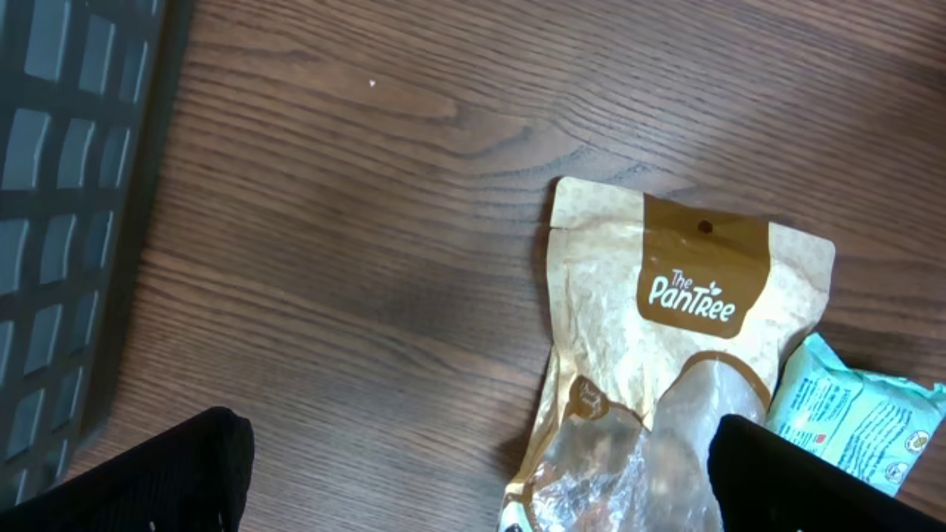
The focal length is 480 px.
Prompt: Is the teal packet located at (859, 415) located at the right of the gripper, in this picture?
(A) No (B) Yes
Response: B

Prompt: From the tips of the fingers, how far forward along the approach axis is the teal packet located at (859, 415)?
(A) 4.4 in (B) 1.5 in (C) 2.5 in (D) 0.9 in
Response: A

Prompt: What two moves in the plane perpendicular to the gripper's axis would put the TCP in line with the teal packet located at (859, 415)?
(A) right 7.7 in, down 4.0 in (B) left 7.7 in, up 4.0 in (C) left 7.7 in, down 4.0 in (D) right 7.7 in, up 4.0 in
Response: A

